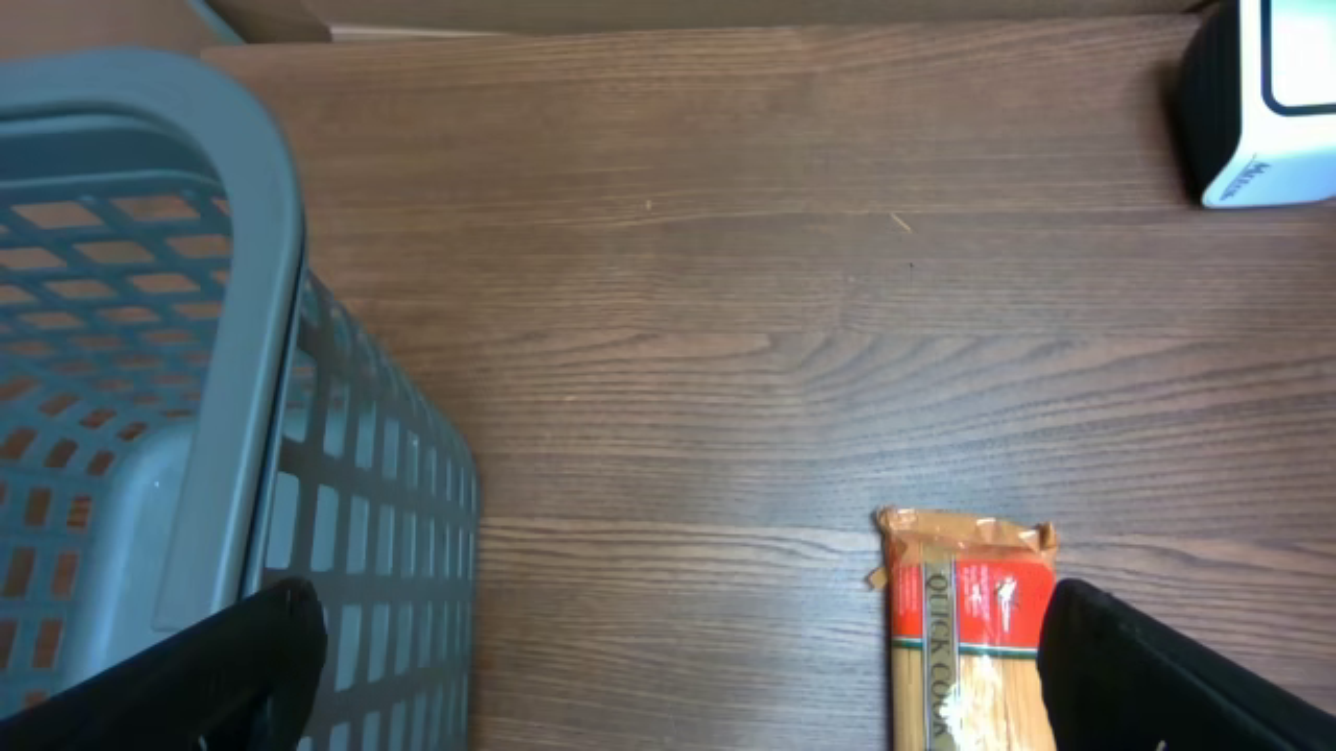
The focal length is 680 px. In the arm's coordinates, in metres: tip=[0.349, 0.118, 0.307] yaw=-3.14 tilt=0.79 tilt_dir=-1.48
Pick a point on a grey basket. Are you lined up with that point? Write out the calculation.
Grey basket: pixel (234, 457)
Where the gripper would land if lowered vertically: (713, 614)
Offset right in the image ≈ -0.099 m
Offset up in the image ≈ 0.031 m
Image right, in the arm's axes = (cos(yaw), sin(yaw)) = (cos(-3.14), sin(-3.14)) = (-1.000, -0.002)
Image up, in the arm's axes = (-sin(yaw), cos(yaw)) = (0.002, -1.000)
Move = offset right × image right + offset up × image up = -0.099 × (-1.000, -0.002) + 0.031 × (0.002, -1.000) = (0.099, -0.031) m
Target = tip + move = (0.349, 0.118) + (0.099, -0.031) = (0.448, 0.087) m
Distance to move = √(0.099² + (-0.031)²) = 0.104 m
Lined up (within 0.02 m)? 0.104 ≥ 0.02, so no
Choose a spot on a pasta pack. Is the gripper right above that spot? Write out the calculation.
Pasta pack: pixel (971, 580)
Where the gripper would land if lowered vertically: (713, 614)
Offset right in the image ≈ 0.136 m
Offset up in the image ≈ 0.018 m
Image right, in the arm's axes = (cos(yaw), sin(yaw)) = (cos(-3.14), sin(-3.14)) = (-1.000, -0.002)
Image up, in the arm's axes = (-sin(yaw), cos(yaw)) = (0.002, -1.000)
Move = offset right × image right + offset up × image up = 0.136 × (-1.000, -0.002) + 0.018 × (0.002, -1.000) = (-0.136, -0.018) m
Target = tip + move = (0.349, 0.118) + (-0.136, -0.018) = (0.213, 0.100) m
Distance to move = √((-0.136)² + (-0.018)²) = 0.137 m
Lined up (within 0.02 m)? 0.137 ≥ 0.02, so no
